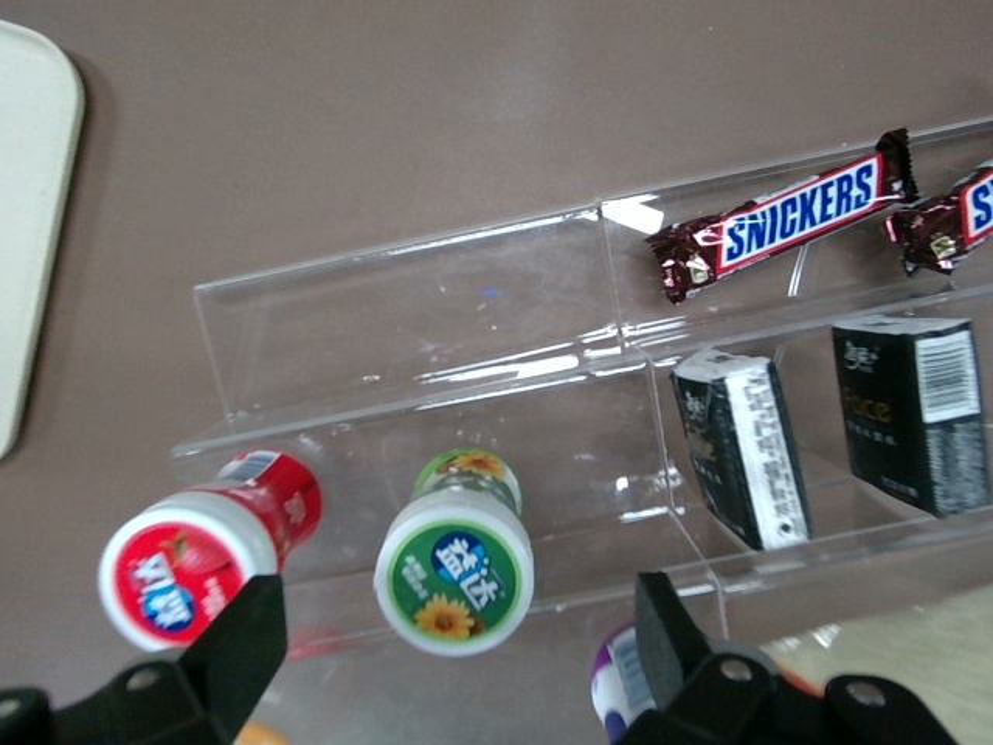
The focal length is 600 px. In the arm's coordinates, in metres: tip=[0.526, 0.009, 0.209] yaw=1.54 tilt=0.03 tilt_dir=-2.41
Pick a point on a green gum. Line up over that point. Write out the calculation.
Green gum: pixel (456, 571)
Spot straight below the gripper: (477, 518)
Error right in the image: about -0.007 m
Error up in the image: about -0.018 m
Image right, in the arm's axes = (cos(yaw), sin(yaw)) = (cos(1.54), sin(1.54)) = (0.031, 1.000)
Image up, in the arm's axes = (-sin(yaw), cos(yaw)) = (-1.000, 0.031)
Move = error right * image right + error up * image up = -0.007 * (0.031, 1.000) + (-0.018) * (-1.000, 0.031) = (0.018, -0.008) m
Goal = tip + move = (0.526, 0.009) + (0.018, -0.008) = (0.544, 0.001) m
Length of the move = sqrt(0.018^2 + (-0.008)^2) = 0.01970 m
Lined up before the move (within 0.02 m)? 0.01970 < 0.02, so yes
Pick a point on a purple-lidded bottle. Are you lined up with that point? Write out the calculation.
Purple-lidded bottle: pixel (619, 685)
Spot straight below the gripper: (477, 518)
Error right in the image: about 0.047 m
Error up in the image: about -0.056 m
Image right, in the arm's axes = (cos(yaw), sin(yaw)) = (cos(1.54), sin(1.54)) = (0.031, 1.000)
Image up, in the arm's axes = (-sin(yaw), cos(yaw)) = (-1.000, 0.031)
Move = error right * image right + error up * image up = 0.047 * (0.031, 1.000) + (-0.056) * (-1.000, 0.031) = (0.057, 0.045) m
Goal = tip + move = (0.526, 0.009) + (0.057, 0.045) = (0.583, 0.054) m
Length of the move = sqrt(0.057^2 + 0.045^2) = 0.073 m
Lined up (within 0.02 m)? 0.073 >= 0.02, so no
